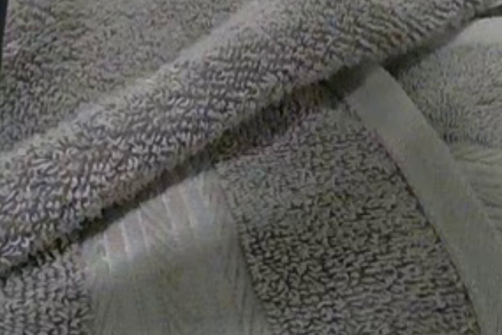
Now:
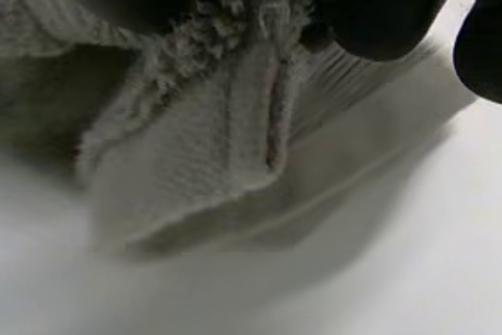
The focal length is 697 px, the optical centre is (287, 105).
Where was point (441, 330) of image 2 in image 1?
out of view
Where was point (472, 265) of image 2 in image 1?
out of view
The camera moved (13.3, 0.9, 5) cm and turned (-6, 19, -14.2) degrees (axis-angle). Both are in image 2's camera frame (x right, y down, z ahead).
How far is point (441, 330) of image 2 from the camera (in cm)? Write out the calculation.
Same point in image 1: out of view, so can't triangulate
Depth by eye ≈ 28.7 cm
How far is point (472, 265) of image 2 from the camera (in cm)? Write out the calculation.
Same point in image 1: out of view, so can't triangulate
Depth by eye ≈ 32.6 cm
